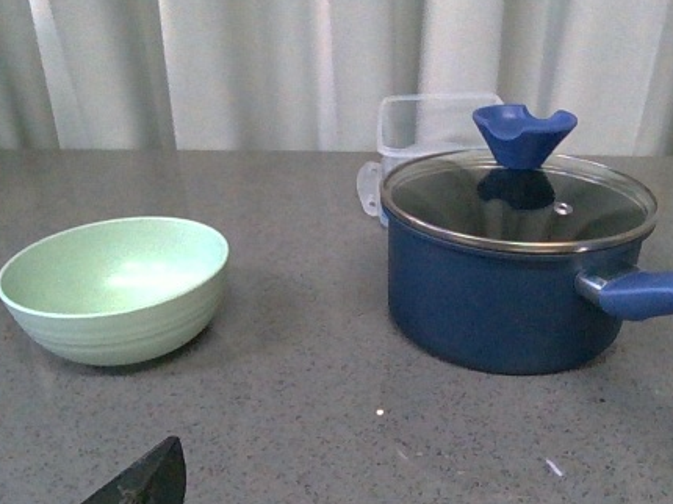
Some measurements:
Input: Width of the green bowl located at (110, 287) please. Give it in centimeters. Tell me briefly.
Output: Edge to edge, the green bowl located at (110, 287) spans 11.8 cm.
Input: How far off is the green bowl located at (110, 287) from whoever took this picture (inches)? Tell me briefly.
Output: Along the camera's viewing axis, the green bowl located at (110, 287) is 17.3 in out.
